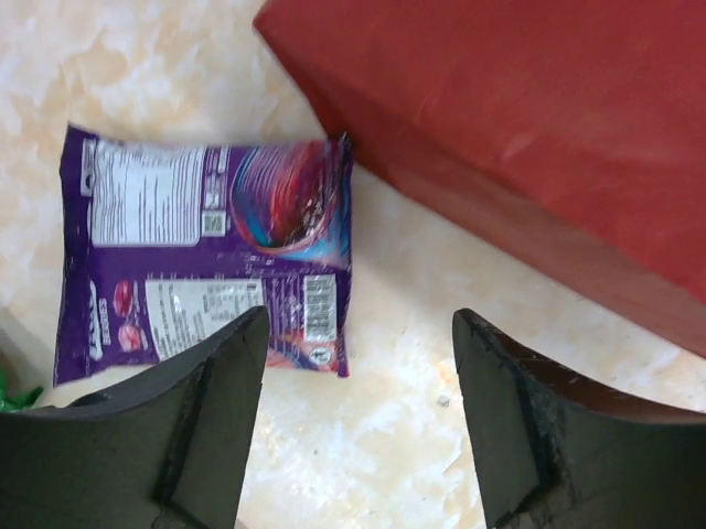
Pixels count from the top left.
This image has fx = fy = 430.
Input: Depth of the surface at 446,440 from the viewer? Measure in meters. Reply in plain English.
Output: Along the camera's viewing axis, the surface at 446,440 is 0.256 meters out.
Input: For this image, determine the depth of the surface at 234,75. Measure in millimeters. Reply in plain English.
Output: The surface at 234,75 has a depth from the camera of 237 millimeters.
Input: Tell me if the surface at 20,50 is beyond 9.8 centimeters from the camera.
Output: yes
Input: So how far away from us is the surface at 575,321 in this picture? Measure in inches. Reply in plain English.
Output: From the viewpoint of this photo, the surface at 575,321 is 9.9 inches away.
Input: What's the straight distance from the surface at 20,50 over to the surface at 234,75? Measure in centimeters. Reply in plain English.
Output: In the real scene, the surface at 20,50 and the surface at 234,75 are separated by 11.8 centimeters, point to point.
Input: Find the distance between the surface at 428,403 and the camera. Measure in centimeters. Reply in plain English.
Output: The camera sees the surface at 428,403 at a depth of 25.4 centimeters.
